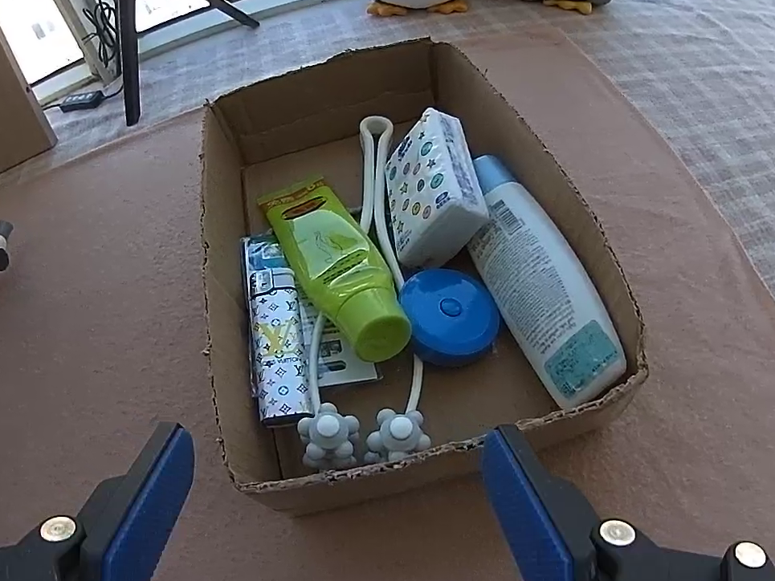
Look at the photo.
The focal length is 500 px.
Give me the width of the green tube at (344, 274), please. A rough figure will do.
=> 0.04m
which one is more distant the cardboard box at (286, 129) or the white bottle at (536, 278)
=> the cardboard box
